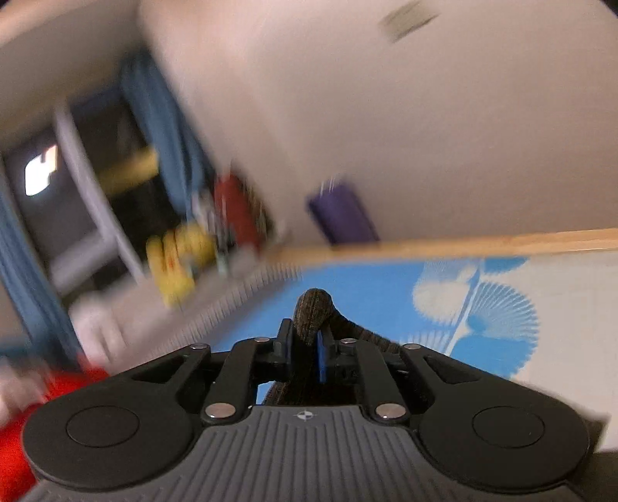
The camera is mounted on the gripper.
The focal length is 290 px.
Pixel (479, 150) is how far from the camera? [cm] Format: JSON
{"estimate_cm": 74.7}
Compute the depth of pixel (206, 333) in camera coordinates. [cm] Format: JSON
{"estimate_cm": 101.3}
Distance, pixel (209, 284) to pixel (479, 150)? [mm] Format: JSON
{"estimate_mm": 1118}
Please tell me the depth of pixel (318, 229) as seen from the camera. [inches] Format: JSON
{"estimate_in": 49.8}
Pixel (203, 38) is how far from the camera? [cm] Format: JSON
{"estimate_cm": 108.5}
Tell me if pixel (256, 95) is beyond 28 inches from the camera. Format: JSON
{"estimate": true}
